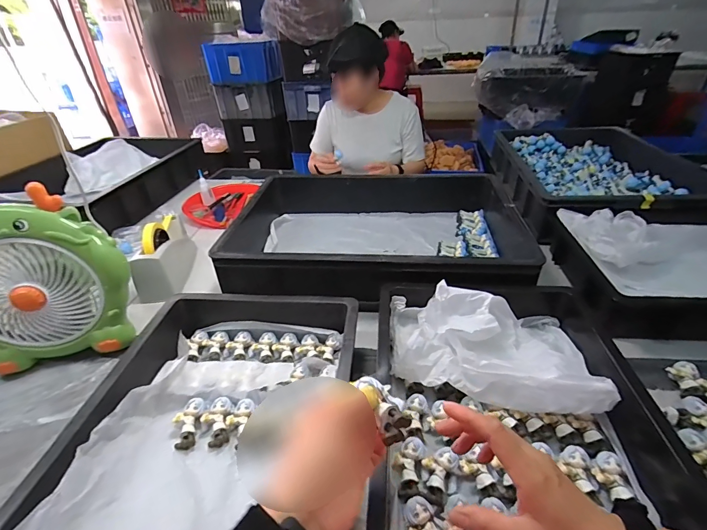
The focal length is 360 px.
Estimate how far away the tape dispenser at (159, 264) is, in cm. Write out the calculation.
Edge pixels: (164, 216), (164, 301)
Physical size ≈ 18.9 cm
Size in the image = 301 − 216 = 85 px
Depth = focal length × physical size ÷ size in the image = 360 × 18.9 ÷ 85 = 80.0 cm
